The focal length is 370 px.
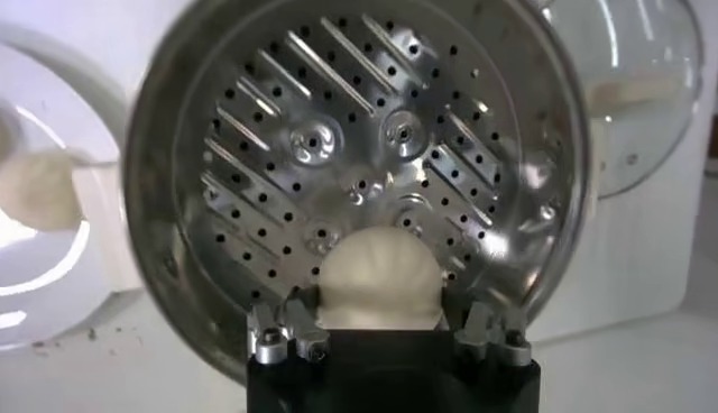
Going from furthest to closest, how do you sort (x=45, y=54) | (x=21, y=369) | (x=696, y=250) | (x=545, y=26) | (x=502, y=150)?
(x=696, y=250) > (x=21, y=369) > (x=45, y=54) > (x=502, y=150) > (x=545, y=26)

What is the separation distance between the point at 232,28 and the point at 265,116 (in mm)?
61

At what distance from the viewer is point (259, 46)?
0.842 feet

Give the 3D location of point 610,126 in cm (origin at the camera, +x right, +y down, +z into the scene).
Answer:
(33.3, -11.0, 49.0)

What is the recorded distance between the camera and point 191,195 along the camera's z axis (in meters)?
0.266

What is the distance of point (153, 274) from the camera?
0.217 meters

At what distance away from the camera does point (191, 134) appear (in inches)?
10.08

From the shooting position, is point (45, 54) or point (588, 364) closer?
point (45, 54)

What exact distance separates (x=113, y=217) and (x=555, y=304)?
56.9 cm

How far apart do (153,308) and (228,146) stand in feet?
0.907

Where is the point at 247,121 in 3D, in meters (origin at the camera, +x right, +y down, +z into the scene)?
(-0.085, -0.064, 0.271)

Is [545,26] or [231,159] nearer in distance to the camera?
[545,26]

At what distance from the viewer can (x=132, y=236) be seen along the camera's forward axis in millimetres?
210

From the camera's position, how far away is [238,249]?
28.9cm

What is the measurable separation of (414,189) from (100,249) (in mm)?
223

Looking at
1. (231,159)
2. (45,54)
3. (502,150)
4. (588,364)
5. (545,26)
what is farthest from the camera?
(588,364)

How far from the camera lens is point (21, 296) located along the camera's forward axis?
1.302 ft

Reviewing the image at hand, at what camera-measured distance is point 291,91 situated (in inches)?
10.67

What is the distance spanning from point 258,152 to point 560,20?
409mm

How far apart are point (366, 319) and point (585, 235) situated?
1.456 feet

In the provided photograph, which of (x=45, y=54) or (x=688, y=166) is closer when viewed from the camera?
(x=45, y=54)

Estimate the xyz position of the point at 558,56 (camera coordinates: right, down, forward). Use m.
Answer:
(0.124, -0.096, 0.231)

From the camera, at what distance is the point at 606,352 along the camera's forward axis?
528mm
